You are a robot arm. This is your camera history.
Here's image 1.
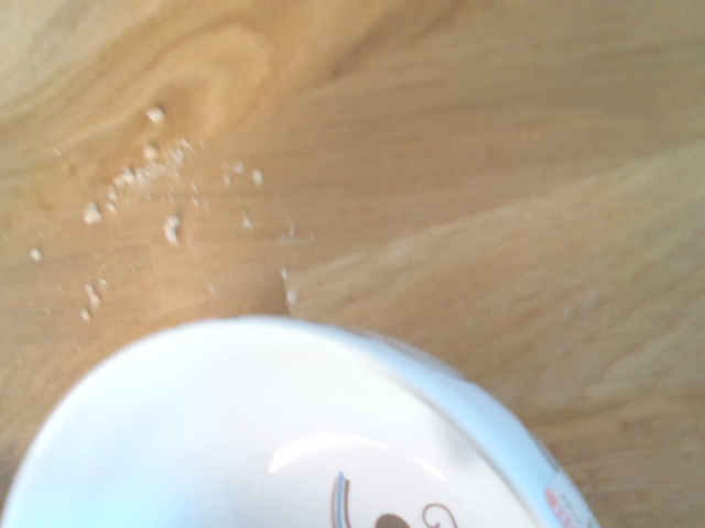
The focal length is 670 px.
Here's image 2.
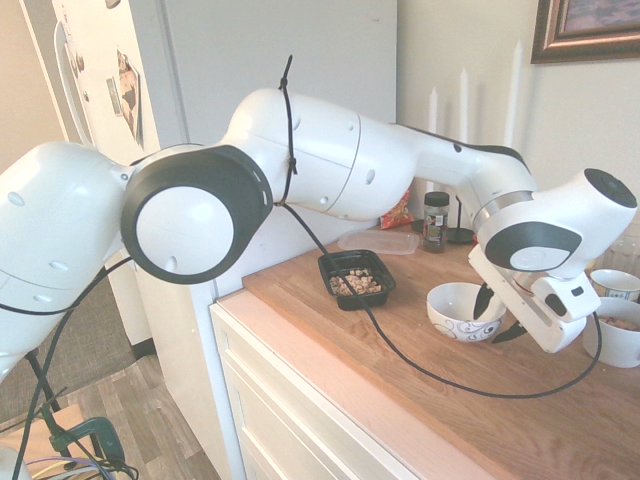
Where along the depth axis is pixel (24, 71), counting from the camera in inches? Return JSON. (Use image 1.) {"estimate_in": 10.1}
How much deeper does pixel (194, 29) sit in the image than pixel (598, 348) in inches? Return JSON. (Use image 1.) {"estimate_in": 2.3}
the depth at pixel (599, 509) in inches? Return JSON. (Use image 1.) {"estimate_in": 6.2}
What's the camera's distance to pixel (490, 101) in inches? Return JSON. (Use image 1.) {"estimate_in": 6.8}
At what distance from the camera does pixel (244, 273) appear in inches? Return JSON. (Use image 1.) {"estimate_in": 8.1}
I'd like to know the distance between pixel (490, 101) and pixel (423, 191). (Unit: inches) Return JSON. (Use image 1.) {"estimate_in": 1.1}
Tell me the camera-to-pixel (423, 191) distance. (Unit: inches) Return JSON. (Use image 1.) {"estimate_in": 7.1}
